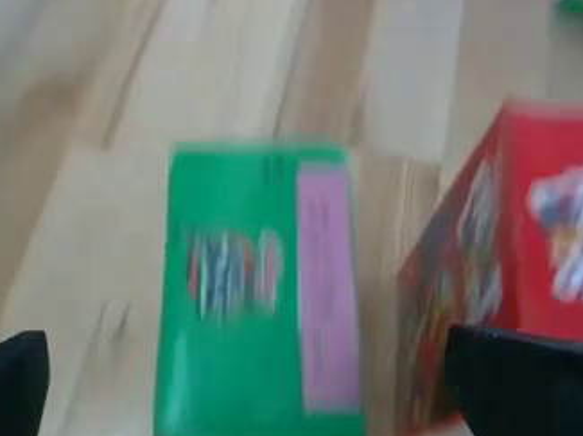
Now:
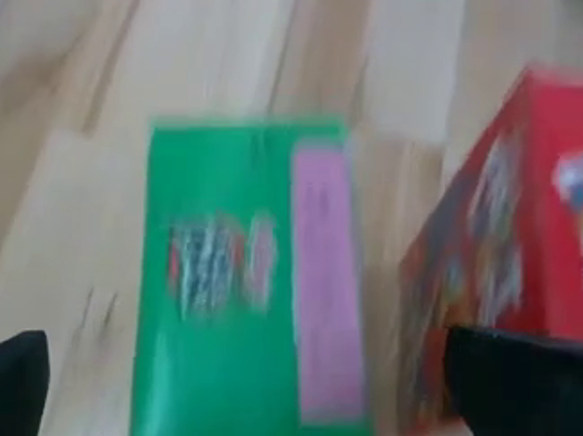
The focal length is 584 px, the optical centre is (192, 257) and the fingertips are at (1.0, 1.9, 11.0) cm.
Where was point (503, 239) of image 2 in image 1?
[486, 253]
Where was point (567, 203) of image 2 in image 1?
[539, 223]
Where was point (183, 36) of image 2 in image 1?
[195, 62]
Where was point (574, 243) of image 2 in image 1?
[545, 257]
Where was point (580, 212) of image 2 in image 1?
[550, 231]
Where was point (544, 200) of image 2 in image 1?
[519, 219]
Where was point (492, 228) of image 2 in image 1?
[477, 243]
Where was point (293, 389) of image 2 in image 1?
[298, 385]
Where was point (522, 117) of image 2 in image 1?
[502, 145]
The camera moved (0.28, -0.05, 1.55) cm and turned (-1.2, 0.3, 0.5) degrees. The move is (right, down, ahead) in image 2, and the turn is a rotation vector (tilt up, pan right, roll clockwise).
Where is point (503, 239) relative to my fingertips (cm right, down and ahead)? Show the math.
Same point in image 1: (486, 253)
Lens distortion: small
Without the rotation = (486, 253) rotated by (1.2, -0.3, -0.5) degrees = (482, 238)
Shift in x = 482 − 503 = -21 px
Pixels from centre = 482 − 192 = 290 px
Depth = (focal length × move right − pixels from centre × move ahead) ÷ shift = (584 × 0.28 − 290 × 1.55) ÷ (-21) = (163.52 − 449.5) ÷ (-21) = -285.98 ÷ (-21) = 13.6 cm
Right of the camera = (x − centre x) × depth ÷ focal length = (503 − 192) × 13.6 ÷ 584 = 7.2 cm
Down from the camera = (y − centre y) × depth ÷ focal length = (239 − 257) × 13.6 ÷ 584 = -0.4 cm
Offset = (right, down, depth) − fingertips = (7.2, -0.4, 13.6) − (1.0, 1.9, 11.0) = (6.2, -2.3, 2.6) cm
Between the fingers? no
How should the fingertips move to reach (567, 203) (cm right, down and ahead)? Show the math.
Same point in image 1: (539, 223)
Lens distortion: small
Without the rotation = (539, 223) rotated by (1.2, -0.3, -0.5) degrees = (535, 208)
Shift in x = 535 − 567 = -32 px
Pixels from centre = 535 − 192 = 343 px
Depth = (focal length × move right − pixels from centre × move ahead) ÷ shift = (584 × 0.28 − 343 × 1.55) ÷ (-32) = (163.52 − 531.65) ÷ (-32) = -368.13 ÷ (-32) = 11.5 cm
Right of the camera = (x − centre x) × depth ÷ focal length = (567 − 192) × 11.5 ÷ 584 = 7.4 cm
Down from the camera = (y − centre y) × depth ÷ focal length = (203 − 257) × 11.5 ÷ 584 = -1.1 cm
Offset = (right, down, depth) − fingertips = (7.4, -1.1, 11.5) − (1.0, 1.9, 11.0) = (6.4, -3.0, 0.5) cm
Between the fingers? no
